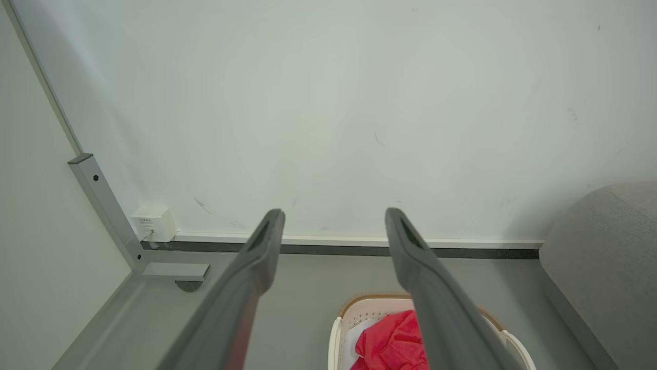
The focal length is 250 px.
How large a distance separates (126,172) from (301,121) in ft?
1.658

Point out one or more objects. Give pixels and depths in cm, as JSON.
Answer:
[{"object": "jersey", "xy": [393, 342], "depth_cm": 40.9}]

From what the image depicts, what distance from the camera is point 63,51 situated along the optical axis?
0.501 m

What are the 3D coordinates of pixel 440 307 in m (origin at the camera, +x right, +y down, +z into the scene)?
(0.029, 0.029, 0.064)

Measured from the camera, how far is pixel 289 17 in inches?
18.29

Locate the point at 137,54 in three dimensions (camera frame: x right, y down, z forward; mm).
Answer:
(-404, -295, 505)

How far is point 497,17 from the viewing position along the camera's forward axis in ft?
1.469

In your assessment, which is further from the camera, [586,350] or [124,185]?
[124,185]

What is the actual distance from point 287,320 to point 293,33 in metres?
0.627

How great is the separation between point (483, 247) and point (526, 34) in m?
0.537

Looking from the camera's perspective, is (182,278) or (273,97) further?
(182,278)

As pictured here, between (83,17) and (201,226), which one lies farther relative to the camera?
(201,226)

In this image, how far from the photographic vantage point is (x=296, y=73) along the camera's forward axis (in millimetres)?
516

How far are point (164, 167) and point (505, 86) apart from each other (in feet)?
2.708

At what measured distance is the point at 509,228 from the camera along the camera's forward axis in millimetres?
701

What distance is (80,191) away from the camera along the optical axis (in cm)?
48.2

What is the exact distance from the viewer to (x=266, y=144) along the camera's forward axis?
0.601 meters

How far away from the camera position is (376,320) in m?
0.504
